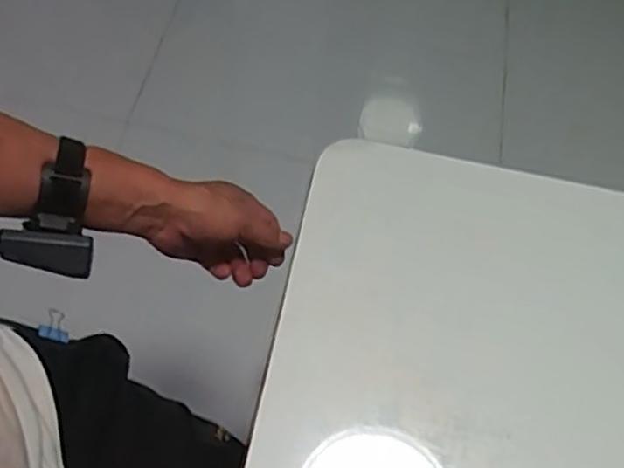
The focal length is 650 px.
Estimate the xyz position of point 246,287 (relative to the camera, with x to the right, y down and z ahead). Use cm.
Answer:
(-6.1, 5.0, 61.3)

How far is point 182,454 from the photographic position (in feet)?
1.749

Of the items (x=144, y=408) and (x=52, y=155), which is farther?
(x=144, y=408)

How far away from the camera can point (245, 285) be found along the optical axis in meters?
0.611

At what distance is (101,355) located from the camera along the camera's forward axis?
574mm

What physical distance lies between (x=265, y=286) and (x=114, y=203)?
16.4 cm

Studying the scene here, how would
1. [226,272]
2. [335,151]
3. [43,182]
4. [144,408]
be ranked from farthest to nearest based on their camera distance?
[226,272] → [144,408] → [43,182] → [335,151]

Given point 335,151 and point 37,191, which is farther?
point 37,191

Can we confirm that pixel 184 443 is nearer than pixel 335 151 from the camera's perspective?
No

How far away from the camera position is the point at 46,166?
1.626 ft

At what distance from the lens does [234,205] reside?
22.20 inches

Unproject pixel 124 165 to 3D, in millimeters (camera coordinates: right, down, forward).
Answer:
(-153, -56, 534)

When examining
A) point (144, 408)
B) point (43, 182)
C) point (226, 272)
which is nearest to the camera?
point (43, 182)

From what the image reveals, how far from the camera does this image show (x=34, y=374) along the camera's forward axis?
1.635 ft

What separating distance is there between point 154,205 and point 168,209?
12 millimetres

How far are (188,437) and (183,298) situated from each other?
145 millimetres

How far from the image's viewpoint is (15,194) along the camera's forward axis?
49.6cm

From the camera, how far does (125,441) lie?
1.775 feet

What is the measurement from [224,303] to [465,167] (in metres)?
0.285

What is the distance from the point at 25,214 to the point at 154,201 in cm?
9.8

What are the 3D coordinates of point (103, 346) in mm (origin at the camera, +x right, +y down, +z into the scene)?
(-185, 99, 580)

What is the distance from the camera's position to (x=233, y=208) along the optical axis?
56.1 centimetres

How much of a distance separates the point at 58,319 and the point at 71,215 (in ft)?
0.404
